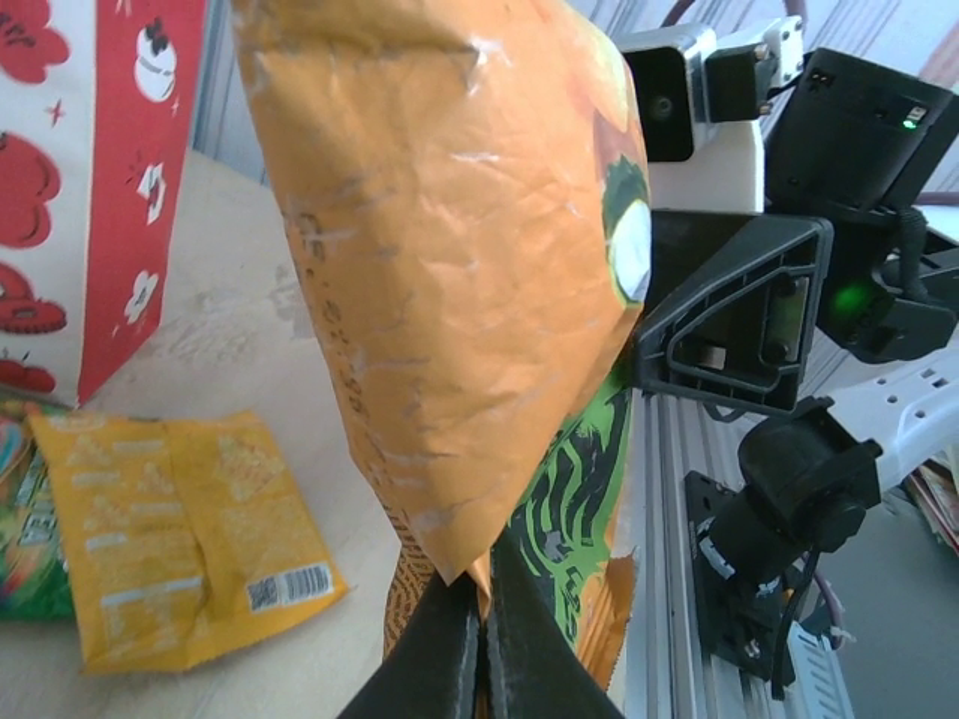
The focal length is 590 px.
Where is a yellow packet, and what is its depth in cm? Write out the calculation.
Location: (198, 557)
Edge pixels: (65, 552), (301, 500)
Apparent size = sqrt((301 - 65)^2 + (552 - 500)^2) = 242 px
Real size: about 12.2 cm
Distance = focal length * real size / apparent size = 590 * 12.2 / 242 = 29.7 cm
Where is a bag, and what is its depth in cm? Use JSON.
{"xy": [98, 74], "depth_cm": 26.0}
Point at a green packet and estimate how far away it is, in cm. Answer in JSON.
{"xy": [35, 584], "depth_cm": 25.0}
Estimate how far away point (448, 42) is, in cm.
5.6
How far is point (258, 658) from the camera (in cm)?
28.2
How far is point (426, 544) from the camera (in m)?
0.068
